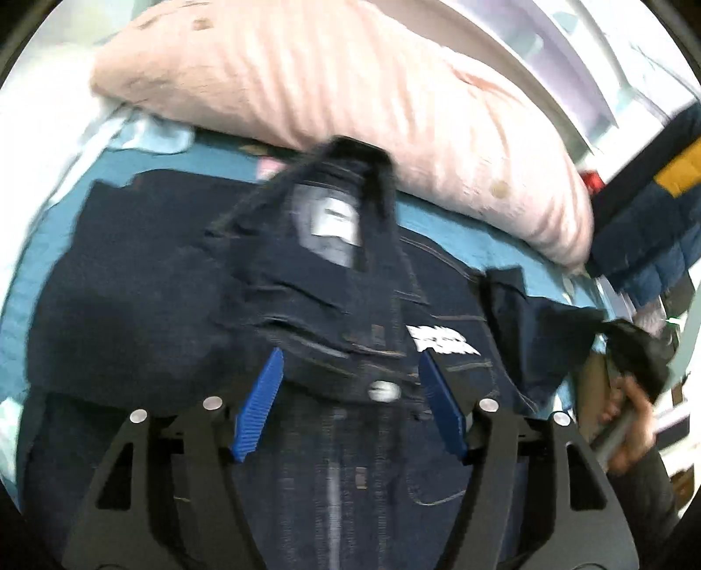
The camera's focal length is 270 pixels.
**If you stretched a string from the point at column 524, row 142 straight to the point at column 356, row 403, how long would it be?
A) 435 millimeters
B) 837 millimeters
C) 117 millimeters
D) 226 millimeters**
A)

**Is the point at column 356, row 403 more in the foreground than the point at column 524, row 142?
A) No
B) Yes**
B)

**Guess how far the point at column 296, row 358 is from the lens.
A) 51 millimeters
B) 101 millimeters
C) 199 millimeters**
C)

**Please give distance of the point at column 312, row 171 from the point at column 536, row 204.
A) 187 millimeters
B) 97 millimeters
C) 50 millimeters
D) 361 millimeters**
D)

**Looking at this photo, what's the depth of the point at column 536, row 204?
A) 1250 millimeters
B) 357 millimeters
C) 2339 millimeters
D) 668 millimeters**
B)

**How far away from the viewer does the point at column 409, row 154 sit?
A) 290 millimeters
B) 1315 millimeters
C) 618 millimeters**
A)

**Is the point at column 312, row 171 nearer than 150 millimeters to the camera or not?
A) Yes
B) No**
B)

**Distance from the point at column 409, row 154 to the point at column 296, row 358?
A) 256 millimeters
B) 513 millimeters**
A)

